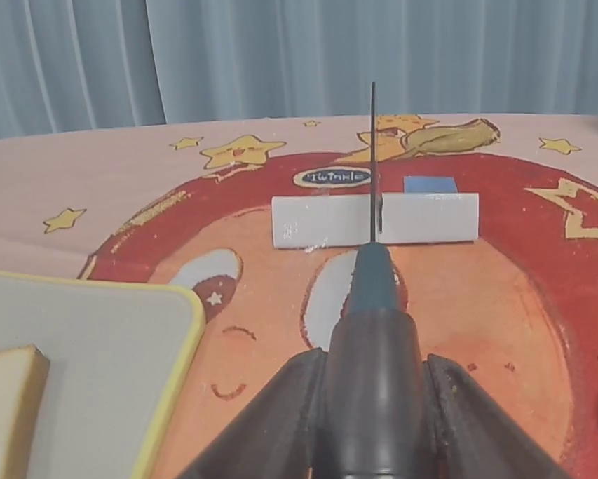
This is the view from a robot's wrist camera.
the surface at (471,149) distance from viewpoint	11 inches
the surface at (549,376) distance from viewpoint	5 inches
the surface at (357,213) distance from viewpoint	8 inches
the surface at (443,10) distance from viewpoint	26 inches
